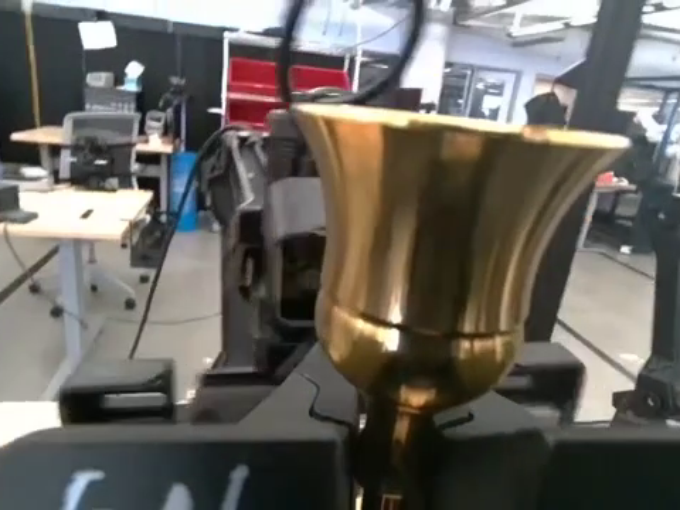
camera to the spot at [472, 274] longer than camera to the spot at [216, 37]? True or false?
false
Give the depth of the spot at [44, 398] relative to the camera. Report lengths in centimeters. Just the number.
186
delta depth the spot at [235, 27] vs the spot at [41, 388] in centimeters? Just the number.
216
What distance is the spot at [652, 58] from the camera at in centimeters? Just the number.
444
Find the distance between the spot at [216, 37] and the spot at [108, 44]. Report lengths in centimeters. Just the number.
92
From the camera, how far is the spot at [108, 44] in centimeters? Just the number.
387
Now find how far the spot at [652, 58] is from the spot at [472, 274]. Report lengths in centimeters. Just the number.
561
